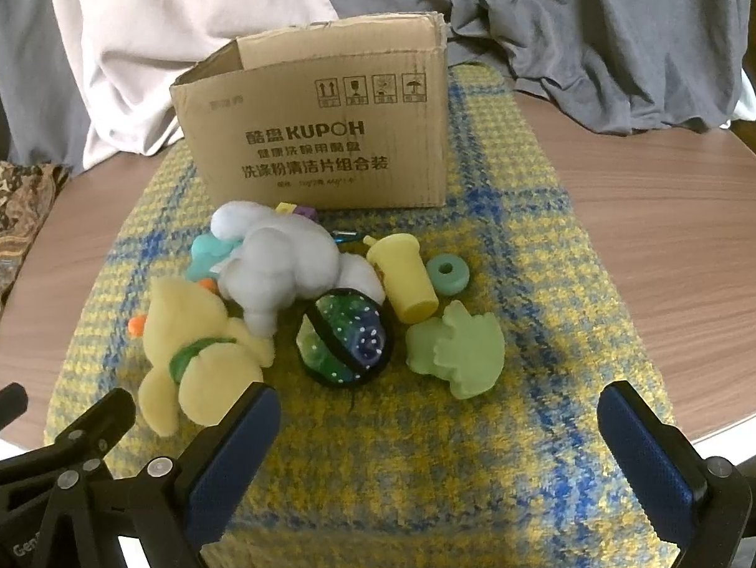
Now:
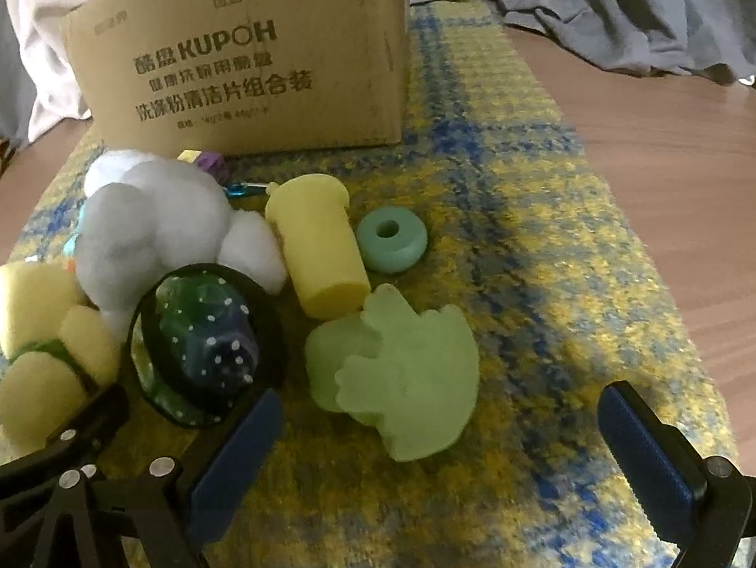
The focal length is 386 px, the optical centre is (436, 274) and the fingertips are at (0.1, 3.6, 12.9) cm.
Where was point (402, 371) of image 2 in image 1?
[466, 348]
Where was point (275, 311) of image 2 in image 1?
[389, 316]
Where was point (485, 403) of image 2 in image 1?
[507, 370]
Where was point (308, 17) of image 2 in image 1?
[388, 122]
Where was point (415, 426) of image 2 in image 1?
[472, 379]
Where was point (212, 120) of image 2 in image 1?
[307, 183]
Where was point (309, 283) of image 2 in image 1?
[404, 301]
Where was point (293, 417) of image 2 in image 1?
[394, 382]
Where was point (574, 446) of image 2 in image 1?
[561, 395]
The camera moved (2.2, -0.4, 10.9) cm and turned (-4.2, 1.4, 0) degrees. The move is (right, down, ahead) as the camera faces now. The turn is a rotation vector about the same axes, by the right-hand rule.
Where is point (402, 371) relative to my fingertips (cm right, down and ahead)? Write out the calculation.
In image 1: (466, 348)
Lens distortion: small
Corrected for the turn = (466, 348) rotated by (4.2, -1.4, 0) degrees = (456, 319)
Disparity in x = 456 − 402 = 54 px
Pixels from centre = 456 − 436 = 20 px
Depth = (focal length × move right − pixels from centre × move ahead) ÷ disparity = (386 × 2.2 − 20 × 10.9) ÷ 54 = (849.2 − 218) ÷ 54 = 631.2 ÷ 54 = 11.7 cm
Right of the camera = (x − centre x) × depth ÷ focal length = (402 − 436) × 11.7 ÷ 386 = -1.0 cm
Down from the camera = (y − centre y) × depth ÷ focal length = (371 − 274) × 11.7 ÷ 386 = 2.9 cm
From the fingertips = (right, down, depth) − fingertips = (-1.0, 2.9, 11.7) − (0.1, 3.6, 12.9) = (-1.1, -0.7, -1.2) cm
Would the fingertips close on that exact spot? yes
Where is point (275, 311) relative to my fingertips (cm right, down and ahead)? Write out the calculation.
In image 1: (389, 316)
Lens distortion: too large to triangulate
Depth by eye ≈ 12.9 cm
Right of the camera ≈ -5.8 cm
Down from the camera ≈ 1.3 cm
From the fingertips = (right, down, depth) − fingertips = (-5.8, 1.3, 12.9) − (0.1, 3.6, 12.9) = (-5.9, -2.3, 0.0) cm
Would the fingertips close on that exact spot? no
